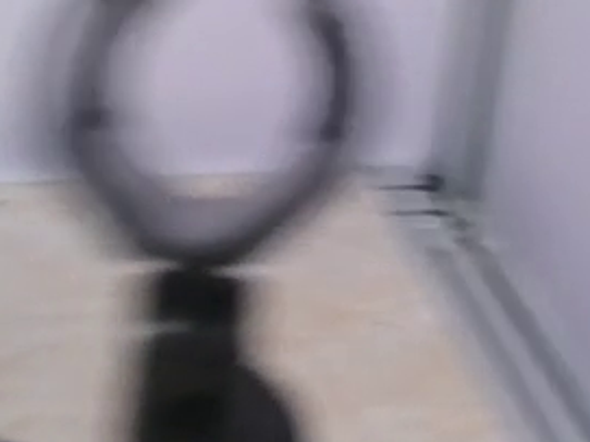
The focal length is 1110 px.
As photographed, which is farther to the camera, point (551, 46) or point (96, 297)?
point (551, 46)

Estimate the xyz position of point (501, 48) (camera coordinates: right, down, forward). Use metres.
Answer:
(0.116, -0.096, 0.609)

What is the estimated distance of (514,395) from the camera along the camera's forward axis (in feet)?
1.475

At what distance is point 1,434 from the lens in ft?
1.310

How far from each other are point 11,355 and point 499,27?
32.5cm

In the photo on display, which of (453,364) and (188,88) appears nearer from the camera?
(453,364)

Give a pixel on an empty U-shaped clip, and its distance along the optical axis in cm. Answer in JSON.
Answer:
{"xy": [199, 103], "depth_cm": 61.2}

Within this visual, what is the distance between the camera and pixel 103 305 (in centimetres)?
47.5

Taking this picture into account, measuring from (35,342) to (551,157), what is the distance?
0.275m

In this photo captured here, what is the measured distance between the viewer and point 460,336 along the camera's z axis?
18.65 inches

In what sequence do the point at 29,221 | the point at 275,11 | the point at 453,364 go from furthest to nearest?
the point at 275,11 > the point at 29,221 > the point at 453,364

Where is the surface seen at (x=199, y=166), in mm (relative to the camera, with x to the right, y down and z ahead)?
(-55, -31, 632)

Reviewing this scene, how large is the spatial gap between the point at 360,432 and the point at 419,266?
0.412ft

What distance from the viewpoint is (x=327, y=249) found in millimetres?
527

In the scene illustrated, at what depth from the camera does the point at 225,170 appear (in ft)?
2.081

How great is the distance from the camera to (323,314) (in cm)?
48.0

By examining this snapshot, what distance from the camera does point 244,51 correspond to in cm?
60.2

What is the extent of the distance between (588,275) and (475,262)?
60 millimetres
